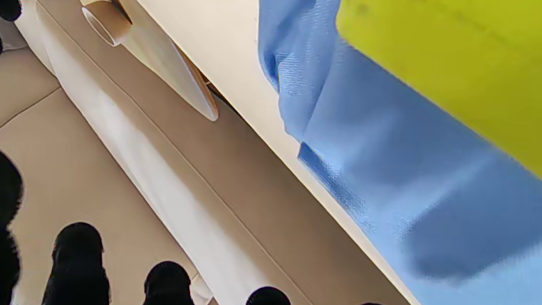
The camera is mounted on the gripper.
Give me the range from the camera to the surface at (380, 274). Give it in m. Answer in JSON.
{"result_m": 0.482}
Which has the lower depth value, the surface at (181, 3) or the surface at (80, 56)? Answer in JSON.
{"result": "surface at (181, 3)"}
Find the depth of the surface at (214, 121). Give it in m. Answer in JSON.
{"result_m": 0.522}
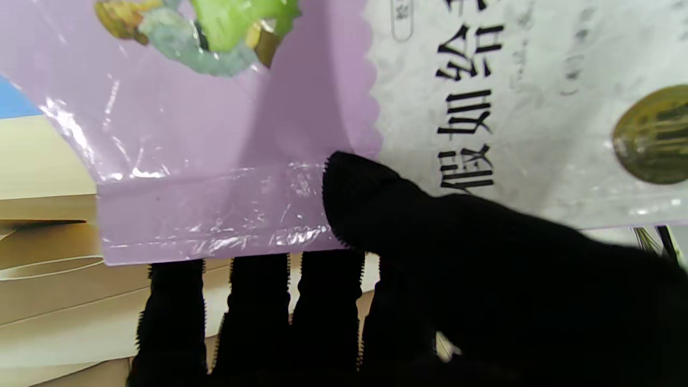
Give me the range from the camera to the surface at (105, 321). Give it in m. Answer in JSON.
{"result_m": 0.310}
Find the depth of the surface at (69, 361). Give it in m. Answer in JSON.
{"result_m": 0.289}
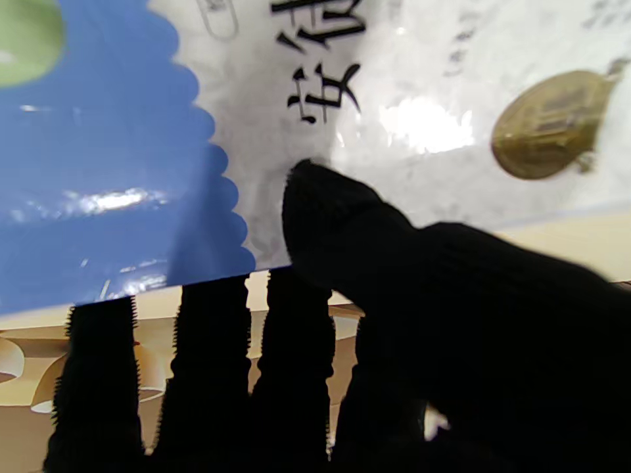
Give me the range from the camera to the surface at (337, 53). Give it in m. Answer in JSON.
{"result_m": 0.088}
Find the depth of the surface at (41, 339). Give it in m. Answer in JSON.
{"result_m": 0.349}
